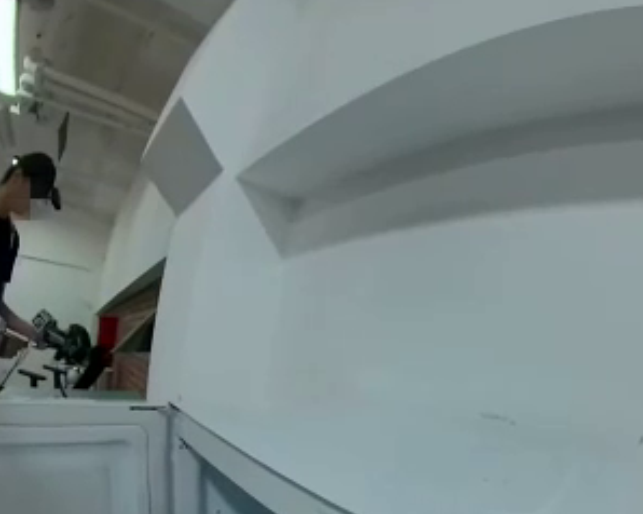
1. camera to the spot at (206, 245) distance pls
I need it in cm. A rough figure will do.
The camera is 76 cm from the spot at (206, 245).
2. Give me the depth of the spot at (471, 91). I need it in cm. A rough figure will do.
Somewhere near 43 cm.
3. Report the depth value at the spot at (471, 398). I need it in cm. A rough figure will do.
Maybe 36 cm.
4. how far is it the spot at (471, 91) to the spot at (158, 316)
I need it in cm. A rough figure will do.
It's about 95 cm.
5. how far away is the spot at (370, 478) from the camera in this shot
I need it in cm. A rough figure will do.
Its depth is about 44 cm.
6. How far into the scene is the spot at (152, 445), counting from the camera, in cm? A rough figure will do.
About 33 cm.
